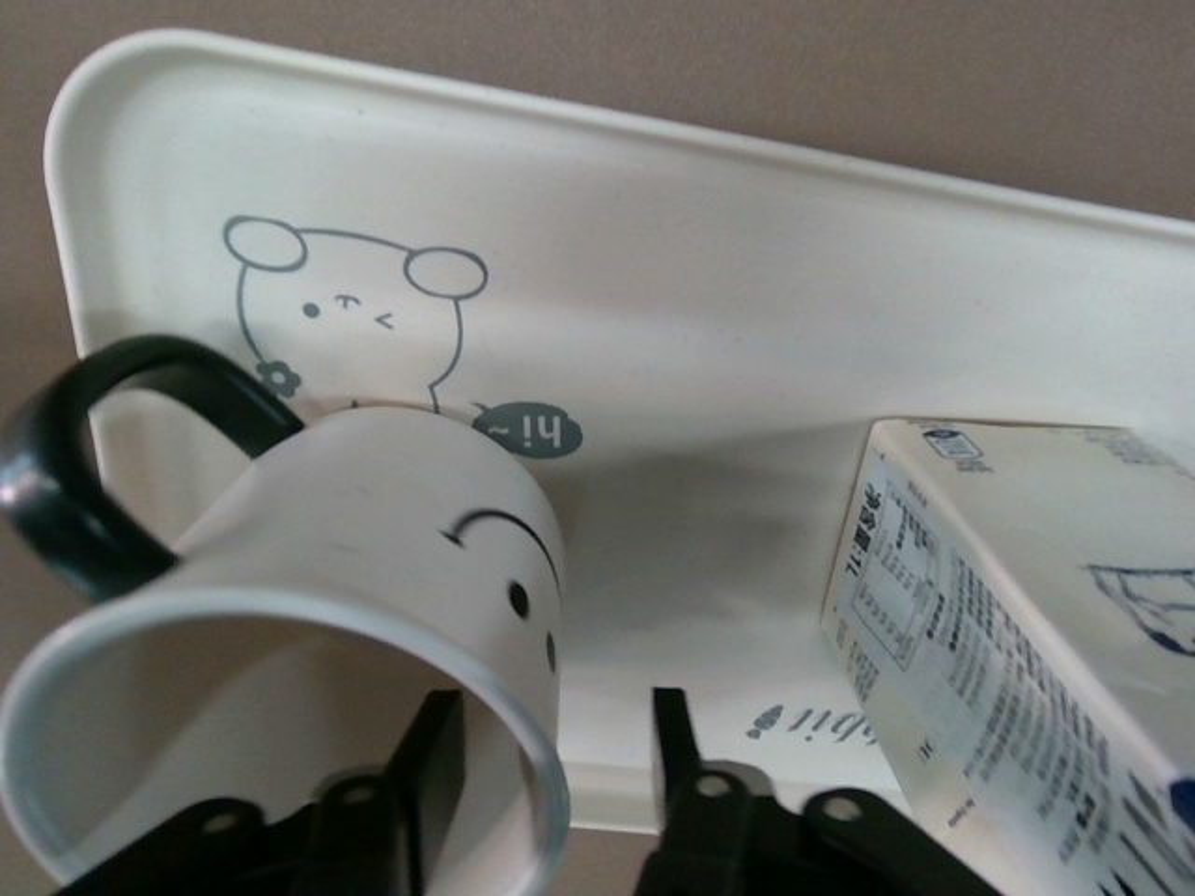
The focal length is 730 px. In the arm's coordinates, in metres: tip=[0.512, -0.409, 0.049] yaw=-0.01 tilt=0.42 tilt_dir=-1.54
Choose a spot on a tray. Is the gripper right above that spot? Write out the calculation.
Tray: pixel (747, 336)
Where the gripper would land: (563, 581)
Gap right in the image ≈ 0.048 m
Gap up in the image ≈ 0.072 m
Image right, in the arm's axes = (cos(yaw), sin(yaw)) = (cos(-0.01), sin(-0.01)) = (1.000, -0.010)
Image up, in the arm's axes = (-sin(yaw), cos(yaw)) = (0.010, 1.000)
Move = gap right · image right + gap up · image up = 0.048 · (1.000, -0.010) + 0.072 · (0.010, 1.000) = (0.049, 0.072) m
Goal = tip + move = (0.512, -0.409) + (0.049, 0.072) = (0.561, -0.337) m
Length of the move = √(0.049² + 0.072²) = 0.087 m
Lined up (within 0.02 m)? 0.087 ≥ 0.02, so no
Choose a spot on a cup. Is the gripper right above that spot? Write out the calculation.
Cup: pixel (374, 542)
Where the gripper would land: (563, 581)
Gap right in the image ≈ -0.025 m
Gap up in the image ≈ 0.069 m
Image right, in the arm's axes = (cos(yaw), sin(yaw)) = (cos(-0.01), sin(-0.01)) = (1.000, -0.010)
Image up, in the arm's axes = (-sin(yaw), cos(yaw)) = (0.010, 1.000)
Move = gap right · image right + gap up · image up = -0.025 · (1.000, -0.010) + 0.069 · (0.010, 1.000) = (-0.024, 0.069) m
Goal = tip + move = (0.512, -0.409) + (-0.024, 0.069) = (0.488, -0.340) m
Length of the move = √((-0.024)² + 0.069²) = 0.073 m
Lined up (within 0.02 m)? 0.073 ≥ 0.02, so no
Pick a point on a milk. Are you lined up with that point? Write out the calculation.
Milk: pixel (1009, 637)
Where the gripper would land: (563, 581)
Gap right in the image ≈ 0.087 m
Gap up in the image ≈ 0.038 m (measured parallel to the ground, though from here the point appears below the landing spot)
Image right, in the arm's axes = (cos(yaw), sin(yaw)) = (cos(-0.01), sin(-0.01)) = (1.000, -0.010)
Image up, in the arm's axes = (-sin(yaw), cos(yaw)) = (0.010, 1.000)
Move = gap right · image right + gap up · image up = 0.087 · (1.000, -0.010) + 0.038 · (0.010, 1.000) = (0.087, 0.037) m
Goal = tip + move = (0.512, -0.409) + (0.087, 0.037) = (0.599, -0.372) m
Length of the move = √(0.087² + 0.037²) = 0.095 m
Lined up (within 0.02 m)? 0.095 ≥ 0.02, so no
